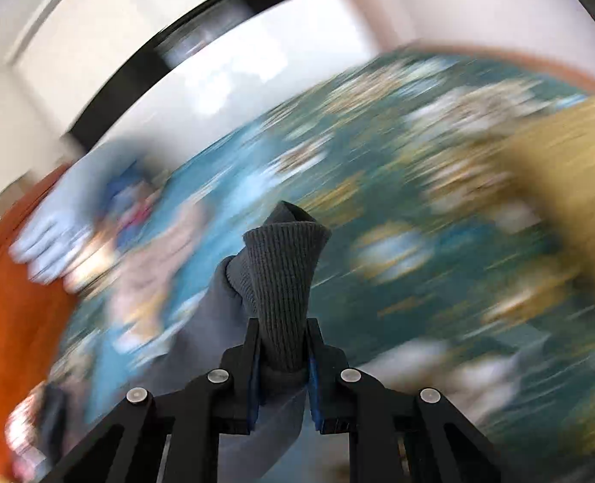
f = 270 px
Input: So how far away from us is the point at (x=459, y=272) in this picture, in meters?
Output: 0.200 m
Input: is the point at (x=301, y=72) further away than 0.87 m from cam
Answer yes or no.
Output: yes
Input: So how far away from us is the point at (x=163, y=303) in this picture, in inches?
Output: 16.9 in
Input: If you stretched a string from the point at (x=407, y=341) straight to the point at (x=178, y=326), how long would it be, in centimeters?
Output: 34.8 cm
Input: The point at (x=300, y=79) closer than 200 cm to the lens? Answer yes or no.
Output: yes
